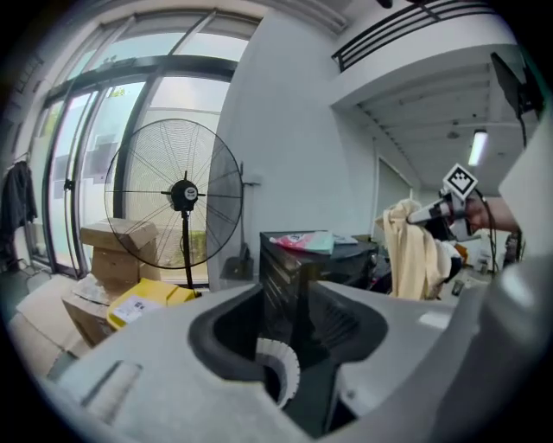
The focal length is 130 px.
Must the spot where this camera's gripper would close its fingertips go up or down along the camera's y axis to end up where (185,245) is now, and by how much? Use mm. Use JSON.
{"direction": "down", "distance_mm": 107}

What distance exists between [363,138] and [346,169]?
72.8 cm

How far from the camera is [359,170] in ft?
5.339

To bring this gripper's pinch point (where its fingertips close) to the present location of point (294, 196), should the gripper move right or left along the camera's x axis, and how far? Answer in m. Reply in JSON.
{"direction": "right", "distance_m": 0.105}

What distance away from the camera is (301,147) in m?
1.180

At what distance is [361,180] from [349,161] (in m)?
0.375

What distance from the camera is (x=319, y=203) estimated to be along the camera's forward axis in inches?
53.83

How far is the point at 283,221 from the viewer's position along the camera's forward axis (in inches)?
47.50

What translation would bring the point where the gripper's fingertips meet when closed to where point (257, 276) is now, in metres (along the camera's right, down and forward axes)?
(-0.197, 0.379, 0.813)

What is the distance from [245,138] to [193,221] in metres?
0.760

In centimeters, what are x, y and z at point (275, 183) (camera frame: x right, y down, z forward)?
(-6.2, -30.8, 111.9)

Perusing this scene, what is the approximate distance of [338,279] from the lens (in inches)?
19.24

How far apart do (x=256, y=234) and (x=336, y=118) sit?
168.3cm

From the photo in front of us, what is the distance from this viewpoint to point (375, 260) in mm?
612

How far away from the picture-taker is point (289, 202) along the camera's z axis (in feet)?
3.950

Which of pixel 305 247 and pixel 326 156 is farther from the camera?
pixel 326 156

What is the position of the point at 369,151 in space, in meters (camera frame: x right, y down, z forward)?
(1.386, -1.070, 1.719)

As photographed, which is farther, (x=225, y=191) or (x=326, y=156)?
(x=326, y=156)

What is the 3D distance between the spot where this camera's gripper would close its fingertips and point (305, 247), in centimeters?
42.4

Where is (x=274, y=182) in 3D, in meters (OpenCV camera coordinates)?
(-0.069, -0.314, 1.113)

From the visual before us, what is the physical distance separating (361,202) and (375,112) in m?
1.444

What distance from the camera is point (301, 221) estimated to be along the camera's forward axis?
4.249ft

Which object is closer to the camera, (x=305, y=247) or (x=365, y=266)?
(x=305, y=247)

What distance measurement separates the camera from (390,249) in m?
0.268

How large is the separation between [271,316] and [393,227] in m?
0.736

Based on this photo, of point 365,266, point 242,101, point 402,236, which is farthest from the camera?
point 242,101

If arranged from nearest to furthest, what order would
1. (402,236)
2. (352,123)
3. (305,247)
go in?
(402,236) → (305,247) → (352,123)
